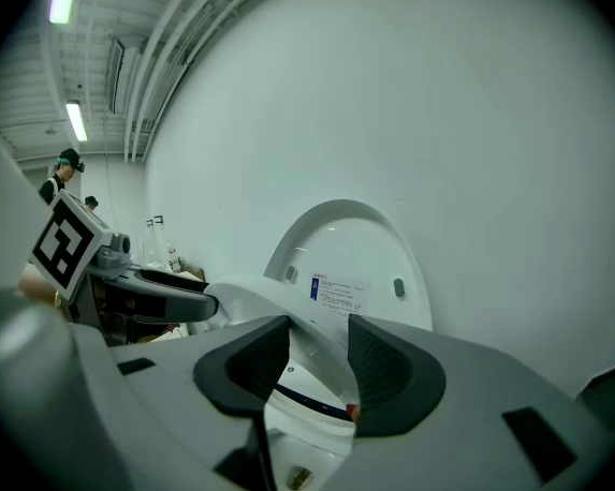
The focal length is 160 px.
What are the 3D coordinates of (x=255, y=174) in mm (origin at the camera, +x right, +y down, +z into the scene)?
(-201, -272, 580)

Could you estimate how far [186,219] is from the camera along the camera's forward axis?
1.080 meters

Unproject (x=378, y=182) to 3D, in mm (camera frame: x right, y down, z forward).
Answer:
(170, -151, 354)

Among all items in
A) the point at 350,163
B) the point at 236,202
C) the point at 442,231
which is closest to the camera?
the point at 442,231

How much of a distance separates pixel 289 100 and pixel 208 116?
70.2 centimetres

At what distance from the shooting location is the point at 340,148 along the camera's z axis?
1.271 ft

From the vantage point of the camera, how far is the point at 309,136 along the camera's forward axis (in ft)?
1.411

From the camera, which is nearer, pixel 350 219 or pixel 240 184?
pixel 350 219

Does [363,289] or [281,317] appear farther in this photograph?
[363,289]

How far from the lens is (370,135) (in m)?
0.339

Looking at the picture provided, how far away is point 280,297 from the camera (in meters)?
0.120

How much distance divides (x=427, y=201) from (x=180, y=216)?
158.1 cm

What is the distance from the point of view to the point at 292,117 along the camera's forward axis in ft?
1.475

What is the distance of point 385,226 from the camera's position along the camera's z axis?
31.9 centimetres

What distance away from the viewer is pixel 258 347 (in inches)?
2.93

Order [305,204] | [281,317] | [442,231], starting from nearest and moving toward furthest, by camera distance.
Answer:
[281,317] → [442,231] → [305,204]

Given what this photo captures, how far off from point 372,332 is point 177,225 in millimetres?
1675

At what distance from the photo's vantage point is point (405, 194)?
0.325 m

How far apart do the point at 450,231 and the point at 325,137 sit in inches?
15.81

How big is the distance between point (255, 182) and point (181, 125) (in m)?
1.328

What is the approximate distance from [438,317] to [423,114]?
1.642 ft

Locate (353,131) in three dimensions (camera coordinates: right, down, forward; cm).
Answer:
(11.8, -30.0, 35.9)

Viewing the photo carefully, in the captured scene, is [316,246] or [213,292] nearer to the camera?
[213,292]
